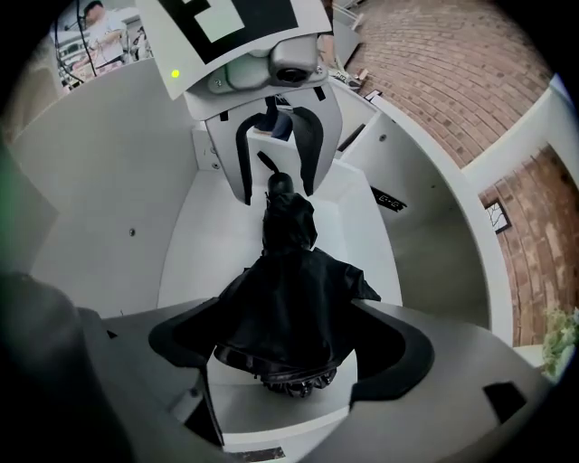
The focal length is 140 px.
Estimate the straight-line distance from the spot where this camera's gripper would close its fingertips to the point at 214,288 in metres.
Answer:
0.11

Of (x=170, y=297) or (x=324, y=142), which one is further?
(x=170, y=297)

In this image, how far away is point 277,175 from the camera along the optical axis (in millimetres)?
207

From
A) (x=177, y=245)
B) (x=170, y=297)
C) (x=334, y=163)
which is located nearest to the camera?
(x=170, y=297)

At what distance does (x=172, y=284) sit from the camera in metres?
0.14

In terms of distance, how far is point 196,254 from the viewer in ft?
0.56

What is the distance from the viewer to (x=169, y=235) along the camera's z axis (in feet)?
0.53

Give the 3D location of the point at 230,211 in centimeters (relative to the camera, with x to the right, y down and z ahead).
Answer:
(-9.3, -3.2, 21.1)

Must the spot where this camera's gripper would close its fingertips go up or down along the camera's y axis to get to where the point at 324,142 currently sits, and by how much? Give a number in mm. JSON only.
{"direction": "up", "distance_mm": 137}

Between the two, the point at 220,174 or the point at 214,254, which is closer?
the point at 214,254

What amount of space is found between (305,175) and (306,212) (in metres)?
0.04

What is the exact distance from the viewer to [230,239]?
195 millimetres

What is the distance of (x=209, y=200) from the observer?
0.21m

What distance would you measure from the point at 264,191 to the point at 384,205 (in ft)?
1.12

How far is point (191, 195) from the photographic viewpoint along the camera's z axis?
0.655ft

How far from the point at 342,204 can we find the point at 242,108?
0.798 feet

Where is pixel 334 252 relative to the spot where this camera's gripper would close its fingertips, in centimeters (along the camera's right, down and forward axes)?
(9.1, -1.3, 13.2)

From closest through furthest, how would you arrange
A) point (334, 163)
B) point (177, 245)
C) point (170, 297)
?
point (170, 297), point (177, 245), point (334, 163)

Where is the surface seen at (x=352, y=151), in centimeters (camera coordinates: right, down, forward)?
(12.1, -14.8, 22.0)

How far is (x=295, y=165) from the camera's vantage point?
218 mm

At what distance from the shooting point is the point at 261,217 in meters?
0.22

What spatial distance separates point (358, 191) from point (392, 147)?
4.36 inches

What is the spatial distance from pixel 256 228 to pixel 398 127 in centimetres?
30.0

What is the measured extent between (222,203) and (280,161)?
4.65 inches

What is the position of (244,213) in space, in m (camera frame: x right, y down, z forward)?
(-0.070, -0.027, 0.216)

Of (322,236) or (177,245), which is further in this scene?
(322,236)

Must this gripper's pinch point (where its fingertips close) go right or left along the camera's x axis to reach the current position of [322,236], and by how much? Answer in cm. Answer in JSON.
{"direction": "right", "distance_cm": 7.1}
